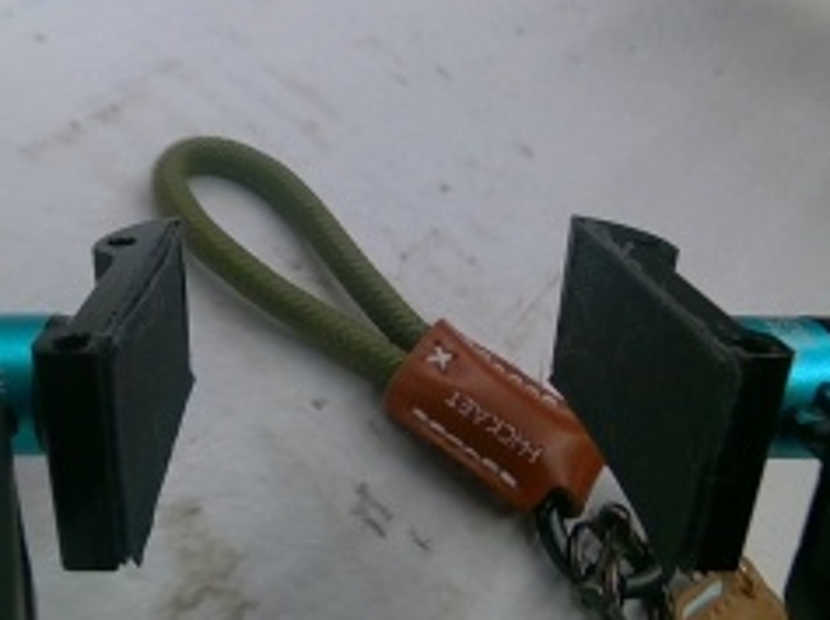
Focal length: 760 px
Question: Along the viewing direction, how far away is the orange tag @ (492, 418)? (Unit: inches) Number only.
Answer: 5

